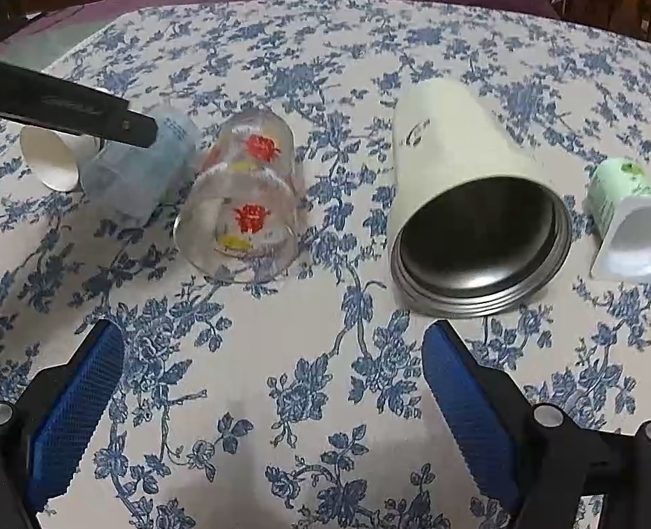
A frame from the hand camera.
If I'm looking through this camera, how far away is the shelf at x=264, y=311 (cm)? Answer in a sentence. I can't see the shelf here.
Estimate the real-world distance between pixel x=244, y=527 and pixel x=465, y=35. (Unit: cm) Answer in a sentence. The real-world distance between pixel x=244, y=527 and pixel x=465, y=35 is approximately 54.3 cm.
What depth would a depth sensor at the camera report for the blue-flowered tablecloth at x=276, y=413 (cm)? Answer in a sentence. From the viewpoint of this photo, the blue-flowered tablecloth at x=276, y=413 is 19.8 cm away.
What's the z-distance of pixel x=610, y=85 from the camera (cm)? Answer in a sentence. In camera coordinates, pixel x=610, y=85 has a depth of 38.1 cm.
